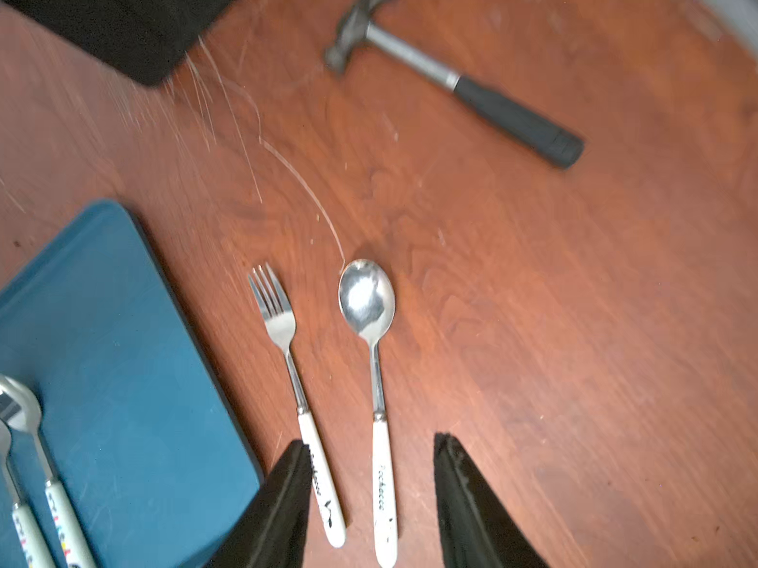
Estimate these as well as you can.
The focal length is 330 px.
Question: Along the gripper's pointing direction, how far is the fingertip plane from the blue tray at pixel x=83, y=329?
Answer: The gripper's remaining advance to be level with the blue tray at pixel x=83, y=329 is 15.9 centimeters.

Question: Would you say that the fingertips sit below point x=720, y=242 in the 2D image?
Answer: Yes.

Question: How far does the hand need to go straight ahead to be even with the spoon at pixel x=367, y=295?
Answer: The fingertips would draw even with the spoon at pixel x=367, y=295 after a forward move of 11.3 centimeters.

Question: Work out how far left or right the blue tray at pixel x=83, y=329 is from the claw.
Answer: Seen from the wrist camera, the blue tray at pixel x=83, y=329 is offset from the fingertips by 24.9 centimeters to the left.

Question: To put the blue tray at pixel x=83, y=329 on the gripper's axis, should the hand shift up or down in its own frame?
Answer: To aim directly at the blue tray at pixel x=83, y=329, the end effector must shift, in its own frame, down.

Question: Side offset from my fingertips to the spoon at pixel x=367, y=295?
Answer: The left/right displacement of the spoon at pixel x=367, y=295 relative to the tool tip is 0.9 centimeters to the left.

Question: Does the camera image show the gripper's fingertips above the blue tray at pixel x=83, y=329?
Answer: No.

